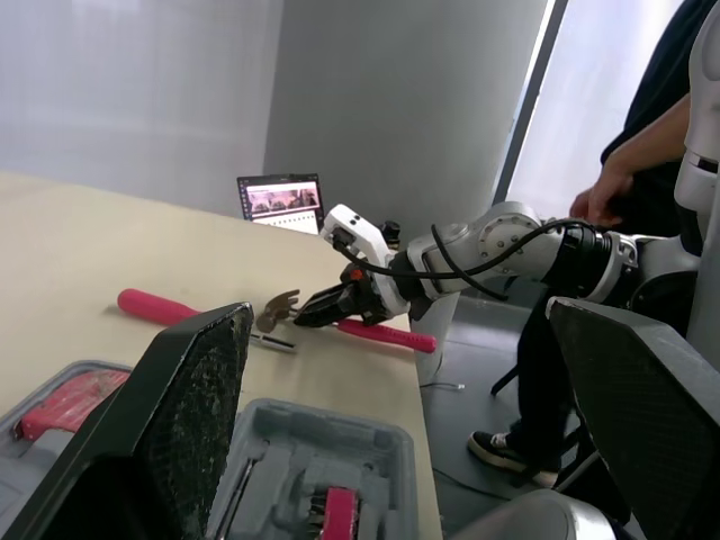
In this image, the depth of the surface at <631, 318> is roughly 7.9 cm.
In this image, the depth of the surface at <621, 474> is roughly 7.7 cm.
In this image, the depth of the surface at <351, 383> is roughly 38.8 cm.
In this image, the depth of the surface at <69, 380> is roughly 28.5 cm.
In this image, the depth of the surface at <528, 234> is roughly 35.6 cm.
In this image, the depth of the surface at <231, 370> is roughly 8.9 cm.
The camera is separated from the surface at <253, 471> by 24.8 cm.
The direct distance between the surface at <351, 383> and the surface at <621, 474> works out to 32.1 cm.
